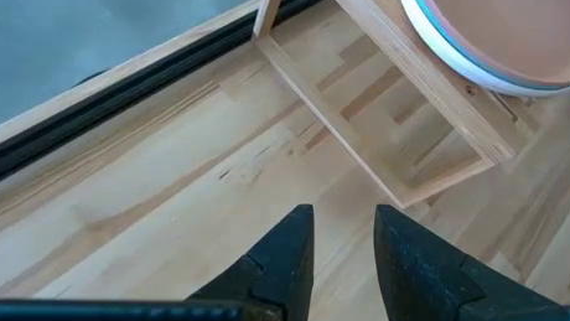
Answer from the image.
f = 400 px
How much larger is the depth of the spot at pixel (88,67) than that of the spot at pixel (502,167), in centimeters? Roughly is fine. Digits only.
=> 84
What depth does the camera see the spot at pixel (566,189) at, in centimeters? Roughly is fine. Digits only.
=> 50
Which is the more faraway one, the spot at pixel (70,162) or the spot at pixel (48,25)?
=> spot at pixel (48,25)
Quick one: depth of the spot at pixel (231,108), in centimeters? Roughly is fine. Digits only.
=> 42
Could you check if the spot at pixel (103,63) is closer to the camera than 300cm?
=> yep
